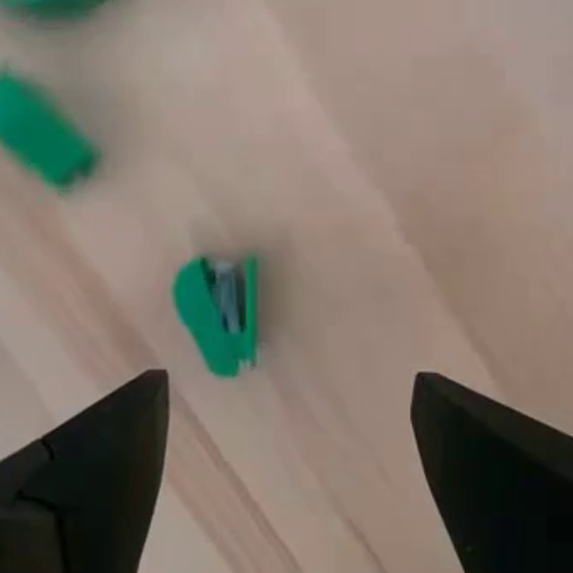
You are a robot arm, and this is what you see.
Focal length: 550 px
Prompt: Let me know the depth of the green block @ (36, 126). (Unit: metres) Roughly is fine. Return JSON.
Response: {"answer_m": 0.17}

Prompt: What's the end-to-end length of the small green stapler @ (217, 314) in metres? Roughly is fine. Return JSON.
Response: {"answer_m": 0.04}

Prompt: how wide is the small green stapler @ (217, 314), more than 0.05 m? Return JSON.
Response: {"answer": false}

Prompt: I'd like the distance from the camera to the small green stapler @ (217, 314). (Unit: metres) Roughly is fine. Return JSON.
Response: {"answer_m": 0.17}

